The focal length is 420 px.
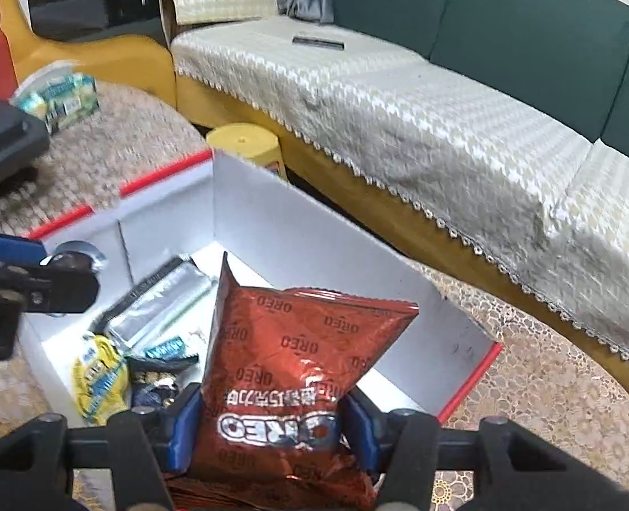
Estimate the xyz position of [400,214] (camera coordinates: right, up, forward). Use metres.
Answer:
(0.205, 0.099, 0.991)

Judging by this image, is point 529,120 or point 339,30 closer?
point 529,120

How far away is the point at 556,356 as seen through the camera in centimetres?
36.8

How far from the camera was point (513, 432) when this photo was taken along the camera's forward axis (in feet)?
0.266

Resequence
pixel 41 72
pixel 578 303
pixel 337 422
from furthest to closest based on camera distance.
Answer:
pixel 578 303 → pixel 41 72 → pixel 337 422

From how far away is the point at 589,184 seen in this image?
79.3cm

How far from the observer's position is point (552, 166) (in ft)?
2.693

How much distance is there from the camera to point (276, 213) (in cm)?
33.6

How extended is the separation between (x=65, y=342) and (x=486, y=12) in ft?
4.758

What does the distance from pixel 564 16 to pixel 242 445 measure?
144.7 cm

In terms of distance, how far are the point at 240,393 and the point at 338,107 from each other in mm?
945

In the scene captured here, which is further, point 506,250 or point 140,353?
point 506,250

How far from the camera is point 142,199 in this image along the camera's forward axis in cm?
31.8

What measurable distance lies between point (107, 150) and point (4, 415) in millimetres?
415

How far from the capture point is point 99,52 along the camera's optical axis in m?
1.120

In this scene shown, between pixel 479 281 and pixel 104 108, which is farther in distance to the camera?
pixel 479 281

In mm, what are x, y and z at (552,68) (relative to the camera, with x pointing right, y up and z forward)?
(750, 596, 1083)

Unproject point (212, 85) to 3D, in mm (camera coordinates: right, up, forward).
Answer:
(-311, 544, 1244)

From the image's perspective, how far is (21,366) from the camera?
29.0 centimetres

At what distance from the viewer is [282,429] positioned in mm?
116

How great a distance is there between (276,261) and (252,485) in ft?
0.855

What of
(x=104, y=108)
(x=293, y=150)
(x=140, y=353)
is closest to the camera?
(x=140, y=353)

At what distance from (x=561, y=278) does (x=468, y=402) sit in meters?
0.579
